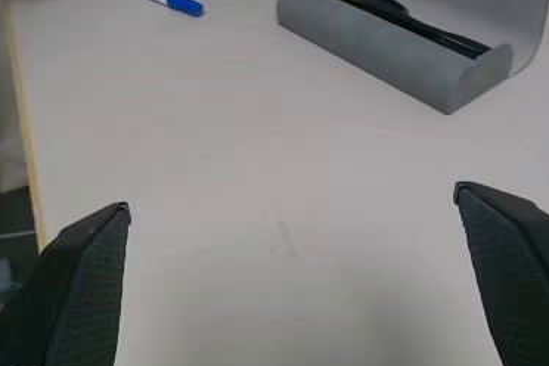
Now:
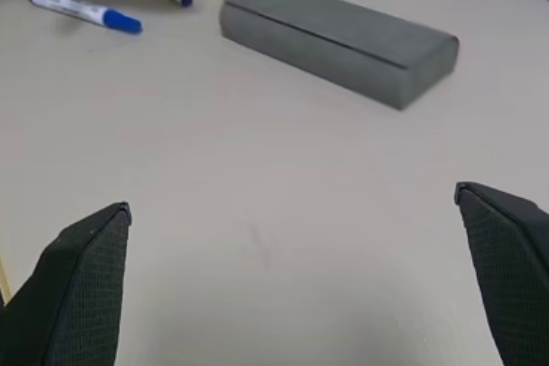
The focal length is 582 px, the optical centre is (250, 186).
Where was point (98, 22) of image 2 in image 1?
[162, 2]
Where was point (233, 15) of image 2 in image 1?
[290, 4]
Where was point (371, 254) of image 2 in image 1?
[393, 261]
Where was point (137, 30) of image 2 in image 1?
[199, 13]
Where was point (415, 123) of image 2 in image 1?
[462, 128]
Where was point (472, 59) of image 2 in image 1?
[534, 68]
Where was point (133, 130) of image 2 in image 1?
[181, 113]
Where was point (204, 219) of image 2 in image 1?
[235, 207]
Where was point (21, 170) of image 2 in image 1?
[72, 142]
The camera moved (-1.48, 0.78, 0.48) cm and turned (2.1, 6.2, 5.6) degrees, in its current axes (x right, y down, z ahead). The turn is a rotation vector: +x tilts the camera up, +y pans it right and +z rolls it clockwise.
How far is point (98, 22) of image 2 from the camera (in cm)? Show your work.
Match in image 1: (162, 2)
Lens distortion: small
With the camera's turn undone = (162, 2) rotated by (-2.1, -6.2, -5.6) degrees = (81, 34)
Parallax in x = 81 - 98 = -17 px
Pixels from centre = 81 - 250 = -169 px
Depth = (focal length × move right - pixels from centre × move ahead) / parallax = (582 × (-1.48) - (-169) × 0.48) / (-17) = (-861.36 - (-81.12)) / (-17) = -780.24 / (-17) = 45.9 cm
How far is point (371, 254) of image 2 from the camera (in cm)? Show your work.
Match in image 1: (393, 261)
Lens distortion: small
With the camera's turn undone = (393, 261) rotated by (-2.1, -6.2, -5.6) degrees = (336, 270)
Parallax in x = 336 - 371 = -35 px
Pixels from centre = 336 - 250 = 86 px
Depth = (focal length × move right - pixels from centre × move ahead) / parallax = (582 × (-1.48) - 86 × 0.48) / (-35) = (-861.36 - 41.28) / (-35) = -902.64 / (-35) = 25.8 cm
